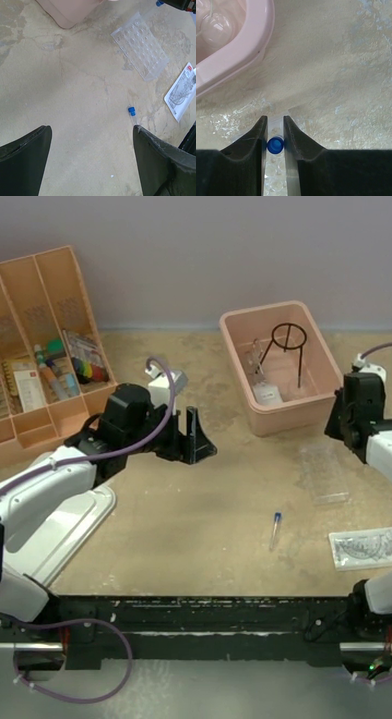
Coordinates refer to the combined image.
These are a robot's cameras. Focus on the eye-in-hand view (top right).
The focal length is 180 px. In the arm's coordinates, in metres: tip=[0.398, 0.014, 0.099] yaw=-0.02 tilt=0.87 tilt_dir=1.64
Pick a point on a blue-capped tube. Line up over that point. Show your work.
Blue-capped tube: pixel (275, 145)
Where the gripper would land: (283, 110)
Offset right in the picture ≈ 0.001 m
Offset up in the picture ≈ -0.020 m
Picture right, in the arm's axes = (cos(yaw), sin(yaw)) = (cos(-0.02), sin(-0.02)) = (1.000, -0.020)
Picture up, in the arm's axes = (-sin(yaw), cos(yaw)) = (0.020, 1.000)
Move = offset right · picture right + offset up · picture up = 0.001 · (1.000, -0.020) + (-0.020) · (0.020, 1.000) = (0.001, -0.020) m
Goal = tip + move = (0.398, 0.014) + (0.001, -0.020) = (0.399, -0.006) m
Distance to move = √(0.001² + (-0.020)²) = 0.02002 m
Already lined up (within 0.02 m)? 0.02002 ≥ 0.02, so no
